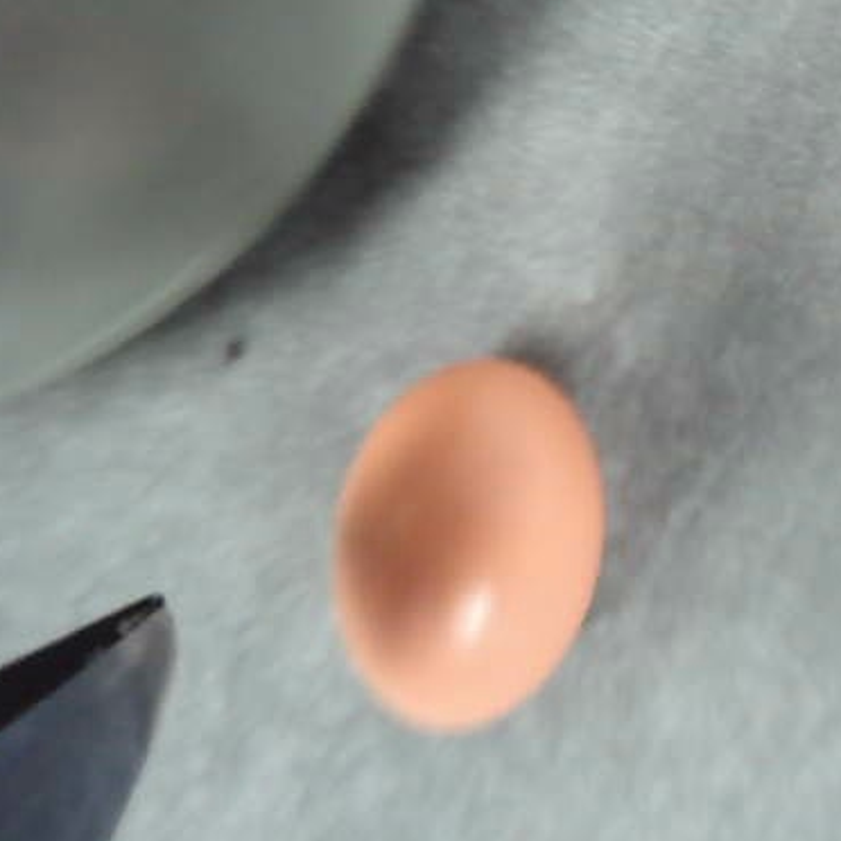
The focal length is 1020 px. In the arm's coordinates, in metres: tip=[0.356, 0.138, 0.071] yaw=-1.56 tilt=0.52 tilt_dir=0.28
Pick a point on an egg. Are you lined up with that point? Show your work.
Egg: pixel (471, 541)
Going straight down, the gripper lands at: (568, 615)
Error right in the picture ~ -0.014 m
Error up in the picture ~ 0.011 m
Picture right, in the arm's axes = (cos(yaw), sin(yaw)) = (cos(-1.56), sin(-1.56)) = (0.011, -1.000)
Picture up, in the arm's axes = (-sin(yaw), cos(yaw)) = (1.000, 0.011)
Move = error right * picture right + error up * picture up = -0.014 * (0.011, -1.000) + 0.011 * (1.000, 0.011) = (0.011, 0.014) m
New position = tip + move = (0.356, 0.138) + (0.011, 0.014) = (0.367, 0.152) m
Length of the move = sqrt(0.011**2 + 0.014**2) = 0.018 m
Lined up (within 0.02 m)? 0.018 < 0.02, so yes
